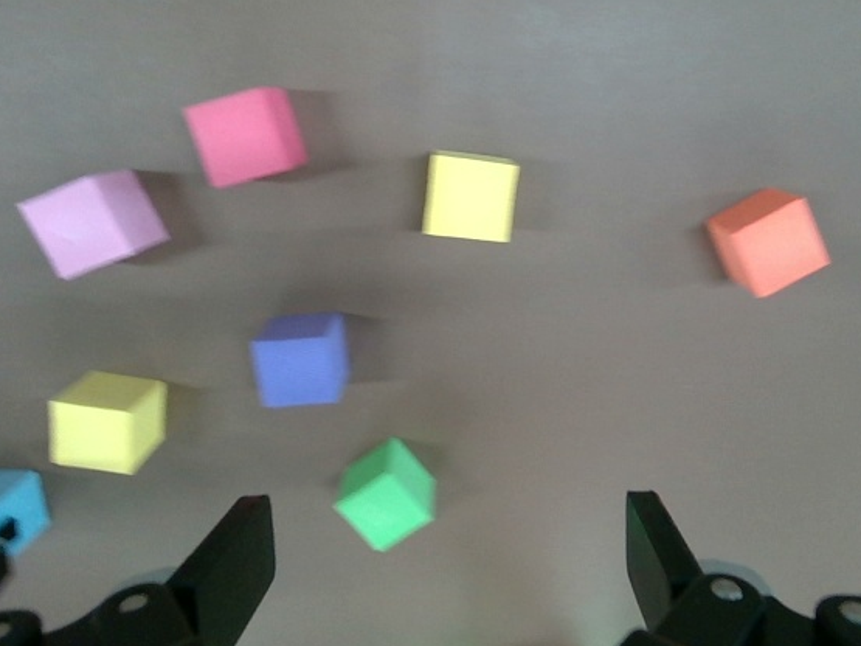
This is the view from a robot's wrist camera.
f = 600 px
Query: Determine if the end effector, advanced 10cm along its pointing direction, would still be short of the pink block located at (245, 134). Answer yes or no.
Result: yes
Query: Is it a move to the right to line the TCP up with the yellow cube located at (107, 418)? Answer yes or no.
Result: no
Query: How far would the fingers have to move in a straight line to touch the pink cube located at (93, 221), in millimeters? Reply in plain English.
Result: The gap between the jaw tips and the pink cube located at (93, 221) is about 412mm.
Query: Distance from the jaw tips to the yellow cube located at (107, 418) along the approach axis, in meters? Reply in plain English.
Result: The approach depth from the fingertips to the yellow cube located at (107, 418) is about 0.322m.
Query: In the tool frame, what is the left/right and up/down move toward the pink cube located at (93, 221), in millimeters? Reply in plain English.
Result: The in-plane displacement from the gripper axis to the pink cube located at (93, 221) amounts to 281mm to the left and 74mm up.
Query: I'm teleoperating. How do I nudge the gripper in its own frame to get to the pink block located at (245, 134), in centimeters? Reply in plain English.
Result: In the gripper frame, the offset from the fingertips to the pink block located at (245, 134) is 16.2cm to the left, 13.7cm up and 28.8cm forward.
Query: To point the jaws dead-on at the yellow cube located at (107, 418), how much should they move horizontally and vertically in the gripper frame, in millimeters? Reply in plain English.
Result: The sideways and vertical offset from the gripper's axis to the yellow cube located at (107, 418) is 301mm to the left and 88mm down.
